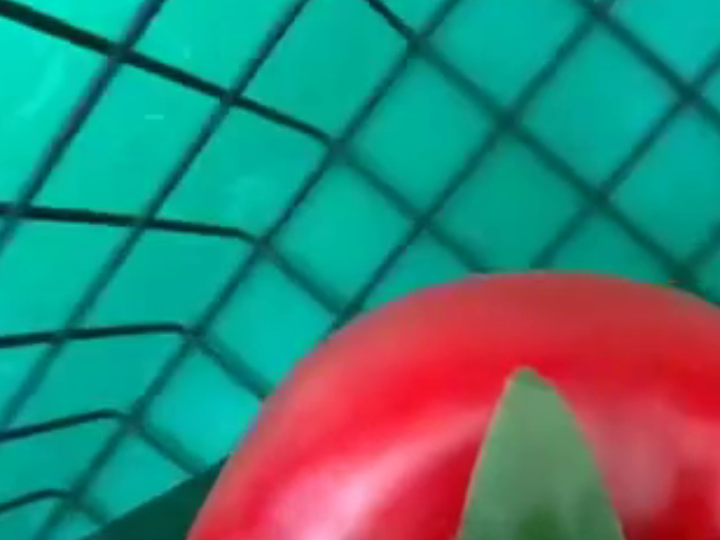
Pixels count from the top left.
the spot at pixel x=548, y=223 camera depth ... 164 millimetres
the spot at pixel x=403, y=148 vs the spot at pixel x=435, y=445 depth delta ... 109 millimetres
the spot at pixel x=38, y=120 camera depth ... 185 millimetres
the red tomato at x=562, y=520 distance from lens ... 54 millimetres
depth difference (the spot at pixel x=45, y=454 farther than the spot at pixel x=604, y=305) ... 135 millimetres
estimated depth of the spot at pixel x=571, y=68 ... 158 millimetres
